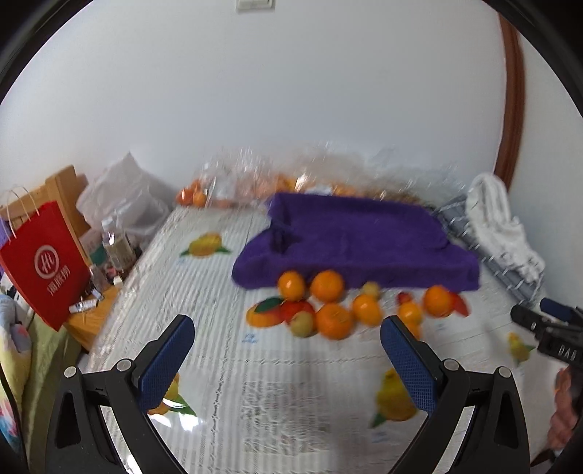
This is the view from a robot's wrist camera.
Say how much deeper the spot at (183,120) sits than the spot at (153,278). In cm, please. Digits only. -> 15.7
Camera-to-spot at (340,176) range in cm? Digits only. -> 46.8
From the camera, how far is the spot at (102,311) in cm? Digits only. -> 40.9
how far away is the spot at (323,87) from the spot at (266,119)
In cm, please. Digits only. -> 15.4
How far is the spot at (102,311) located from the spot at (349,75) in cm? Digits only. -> 82.4
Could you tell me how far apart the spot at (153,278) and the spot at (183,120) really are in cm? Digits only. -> 40.6
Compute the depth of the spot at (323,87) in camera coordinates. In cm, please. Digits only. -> 40.3
